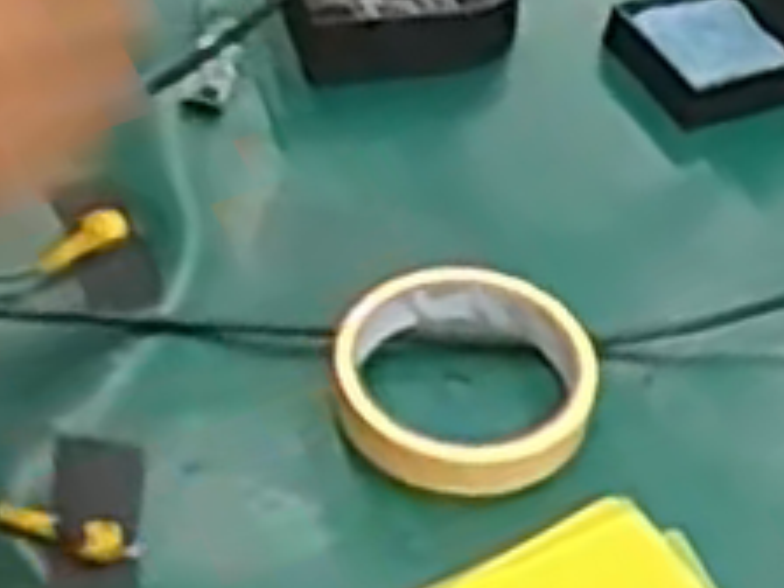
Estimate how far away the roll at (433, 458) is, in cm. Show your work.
Edges: (330, 380), (599, 380)
Real span ≈ 9.4 cm
Span in pixels = 599 - 330 = 269 px
Focal length ≈ 2040 px
Depth = focal length · real span / span in pixels = 2040 · 9.4 / 269 = 71.3 cm
